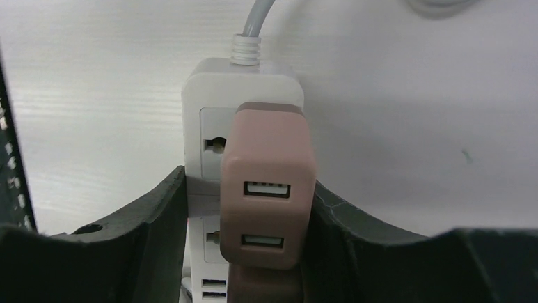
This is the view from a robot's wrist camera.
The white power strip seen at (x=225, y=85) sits 47 mm from the gripper's fingertips.
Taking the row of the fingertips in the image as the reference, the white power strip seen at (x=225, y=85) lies above it.
